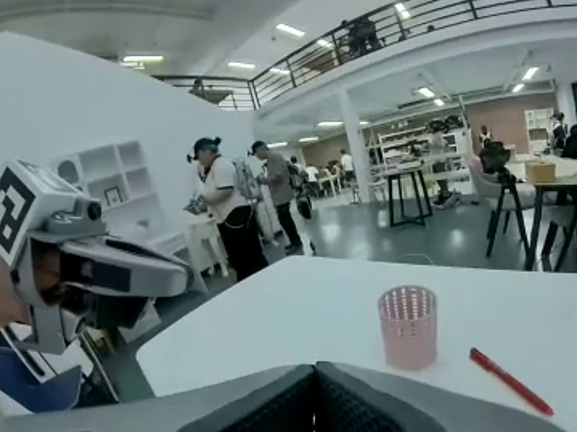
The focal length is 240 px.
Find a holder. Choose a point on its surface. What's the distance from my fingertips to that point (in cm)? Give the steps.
Where the fingertips would meet: at (302, 355), depth ≈ 10.7 cm
Holder: at (409, 325), depth ≈ 30.5 cm
Ahead = object depth - fingertip depth = 30.5 - 10.7 = 19.8 cm
Right of the fingertips ≈ 13.0 cm
Down from the fingertips ≈ 5.9 cm
Distance = sqrt(ahead^2 + right^2 + down^2) = sqrt(19.8^2 + 13.0^2 + 5.9^2) = 24.4 cm
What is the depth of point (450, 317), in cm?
40.6
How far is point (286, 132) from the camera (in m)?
5.32
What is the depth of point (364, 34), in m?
3.69
